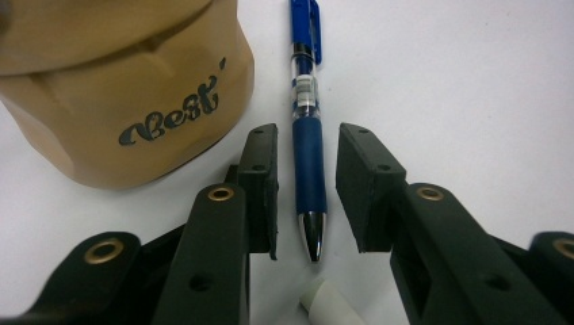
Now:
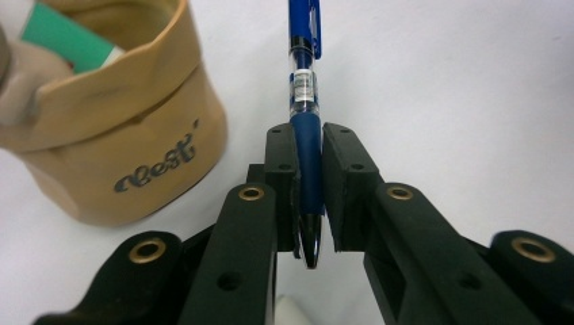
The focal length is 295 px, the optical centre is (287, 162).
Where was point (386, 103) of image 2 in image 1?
[436, 62]
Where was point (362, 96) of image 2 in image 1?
[407, 53]
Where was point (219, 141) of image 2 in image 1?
[245, 93]
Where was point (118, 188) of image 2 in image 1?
[124, 141]
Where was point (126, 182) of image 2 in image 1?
[134, 132]
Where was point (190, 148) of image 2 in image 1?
[213, 95]
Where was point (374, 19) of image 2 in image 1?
out of view
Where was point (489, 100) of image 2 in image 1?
[558, 63]
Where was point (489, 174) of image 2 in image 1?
[560, 147]
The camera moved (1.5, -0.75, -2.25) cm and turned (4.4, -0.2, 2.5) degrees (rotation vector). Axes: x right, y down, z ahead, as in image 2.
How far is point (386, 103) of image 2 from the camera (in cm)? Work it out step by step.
In image 1: (436, 62)
Lens distortion: small
Without the rotation = (436, 62) rotated by (-4.4, 0.2, -2.5) degrees = (430, 80)
Shift in x = 430 - 386 = 44 px
Pixels from centre = 430 - 287 = 143 px
Depth = (focal length * move right - pixels from centre * move ahead) / shift = (295 * 1.5 - 143 * (-2.25)) / 44 = (442.5 - (-321.75)) / 44 = 764.25 / 44 = 17.4 cm
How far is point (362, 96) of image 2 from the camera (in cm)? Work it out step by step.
In image 1: (407, 53)
Lens distortion: small
Without the rotation = (407, 53) rotated by (-4.4, 0.2, -2.5) degrees = (401, 73)
Shift in x = 401 - 362 = 39 px
Pixels from centre = 401 - 287 = 114 px
Depth = (focal length * move right - pixels from centre * move ahead) / shift = (295 * 1.5 - 114 * (-2.25)) / 39 = (442.5 - (-256.5)) / 39 = 699 / 39 = 17.9 cm
